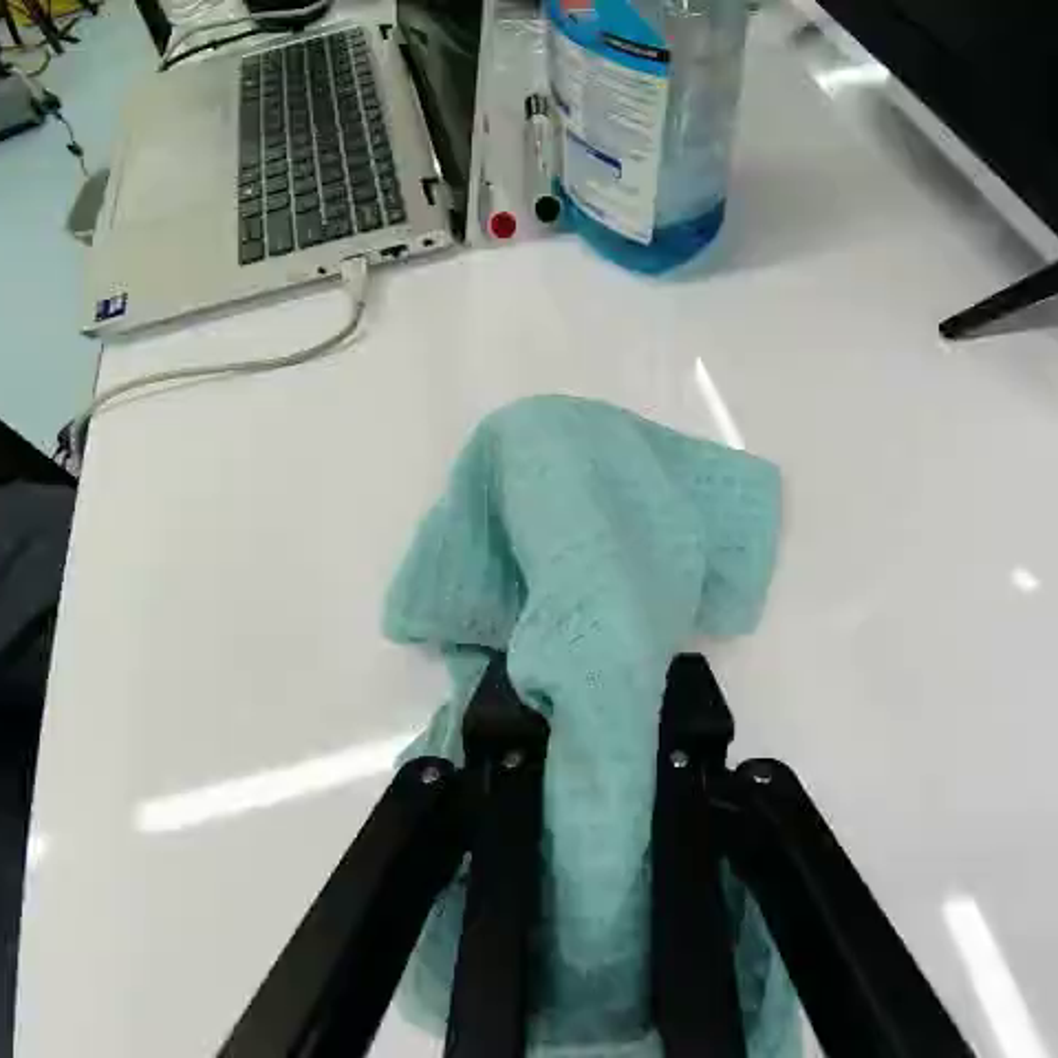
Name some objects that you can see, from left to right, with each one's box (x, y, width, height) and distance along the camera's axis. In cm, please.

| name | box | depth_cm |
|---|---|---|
| white cable | [66, 256, 302, 194] | 29.9 |
| silver laptop | [84, 0, 397, 335] | 34.7 |
| red marker | [483, 183, 35, 57] | 31.4 |
| black marker | [525, 93, 37, 132] | 34.4 |
| blue liquid bottle | [547, 0, 202, 273] | 22.2 |

